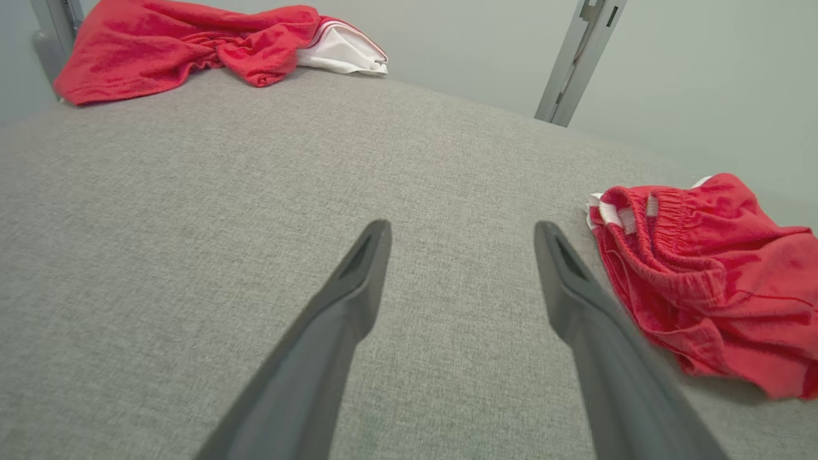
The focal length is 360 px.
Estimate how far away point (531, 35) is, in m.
0.668
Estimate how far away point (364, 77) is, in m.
0.440
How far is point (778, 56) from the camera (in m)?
0.650
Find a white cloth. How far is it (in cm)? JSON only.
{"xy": [342, 51], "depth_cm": 42.8}
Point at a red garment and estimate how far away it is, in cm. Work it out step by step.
Position in the image: (726, 280)
Endpoints: (674, 188), (789, 396)
Size in the image = √((789 - 674)² + (396 - 188)²) = 238 px
Physical size ≈ 13.4 cm
Distance = focal length · physical size / size in the image = 360 · 13.4 / 238 = 20.3 cm
